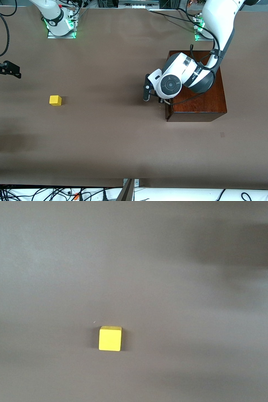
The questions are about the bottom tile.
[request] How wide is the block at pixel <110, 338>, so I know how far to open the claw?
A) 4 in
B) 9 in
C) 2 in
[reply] C) 2 in
